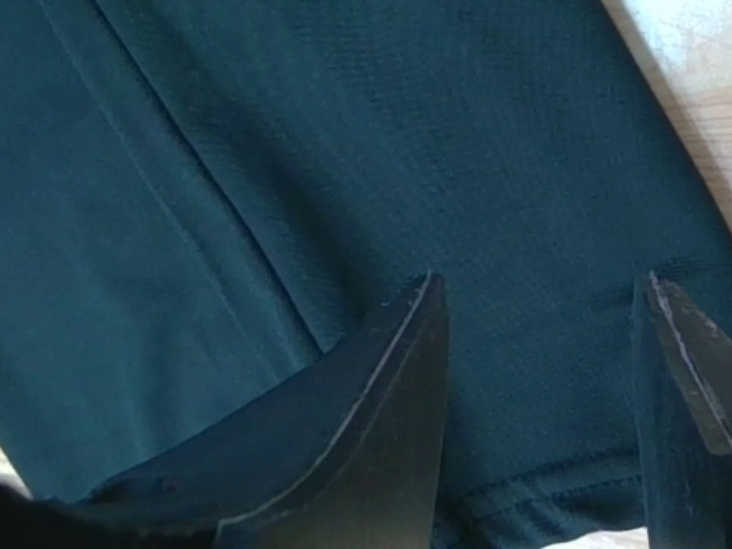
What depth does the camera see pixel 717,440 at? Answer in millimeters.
Its depth is about 80 mm.
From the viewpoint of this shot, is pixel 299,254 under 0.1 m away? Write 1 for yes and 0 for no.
0
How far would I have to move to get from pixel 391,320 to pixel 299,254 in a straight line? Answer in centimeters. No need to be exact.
13 cm or so.
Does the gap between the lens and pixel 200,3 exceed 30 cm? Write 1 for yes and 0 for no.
0
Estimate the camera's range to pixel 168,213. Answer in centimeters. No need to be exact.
26 cm from the camera.
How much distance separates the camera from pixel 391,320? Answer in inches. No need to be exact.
Looks like 5 in.
